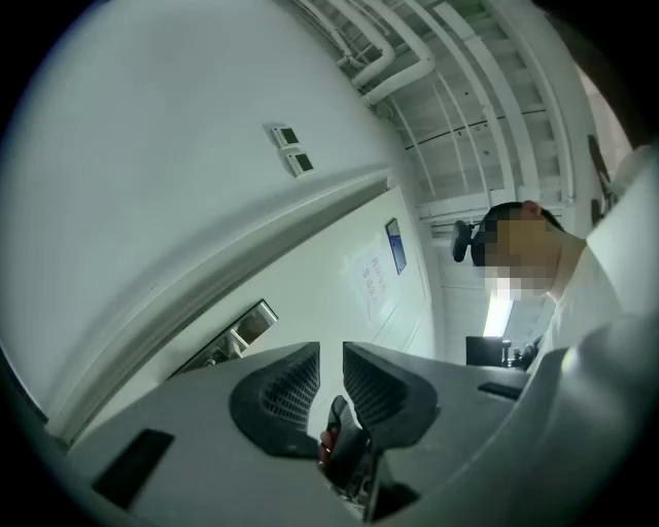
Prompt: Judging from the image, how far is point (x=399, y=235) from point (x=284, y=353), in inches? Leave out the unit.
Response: 33.8

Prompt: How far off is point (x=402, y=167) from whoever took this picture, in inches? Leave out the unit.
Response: 37.5

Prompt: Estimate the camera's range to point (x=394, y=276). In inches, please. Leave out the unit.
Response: 31.1

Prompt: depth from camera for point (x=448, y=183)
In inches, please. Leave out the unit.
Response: 39.4

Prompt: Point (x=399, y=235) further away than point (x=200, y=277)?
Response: yes

